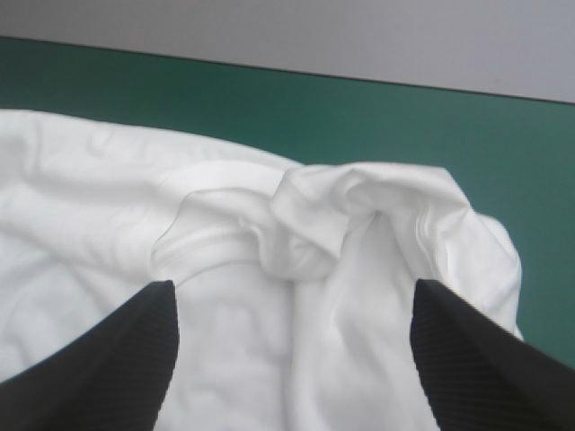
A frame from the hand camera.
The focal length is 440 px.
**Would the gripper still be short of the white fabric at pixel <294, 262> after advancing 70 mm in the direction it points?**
Yes

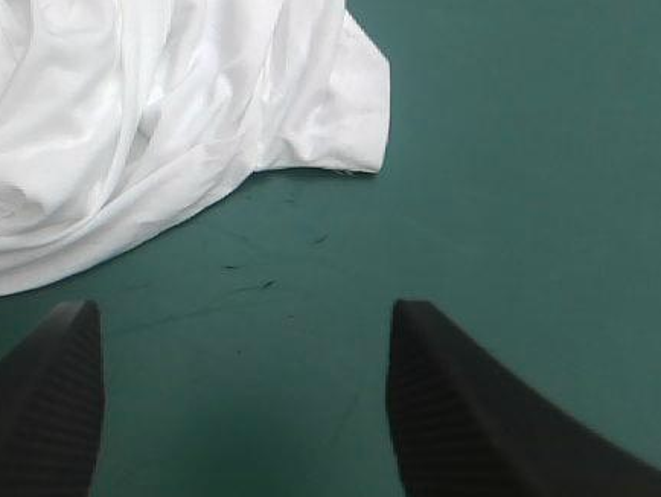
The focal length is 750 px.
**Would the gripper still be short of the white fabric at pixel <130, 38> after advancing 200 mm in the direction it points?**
Yes

